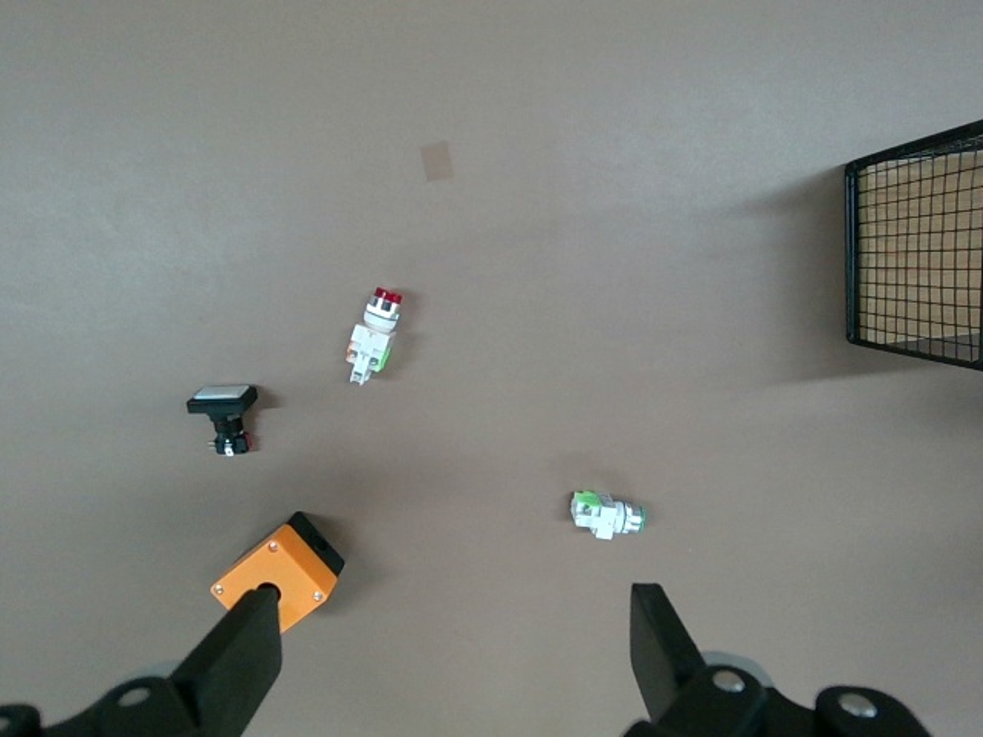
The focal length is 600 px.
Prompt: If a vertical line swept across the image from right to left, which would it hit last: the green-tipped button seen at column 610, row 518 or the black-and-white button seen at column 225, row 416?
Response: the black-and-white button

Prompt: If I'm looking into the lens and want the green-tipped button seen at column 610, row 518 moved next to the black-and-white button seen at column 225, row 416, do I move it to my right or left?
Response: right

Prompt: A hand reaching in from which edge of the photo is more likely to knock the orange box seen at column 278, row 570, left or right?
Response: left

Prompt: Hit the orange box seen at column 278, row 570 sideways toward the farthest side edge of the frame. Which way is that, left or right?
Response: right

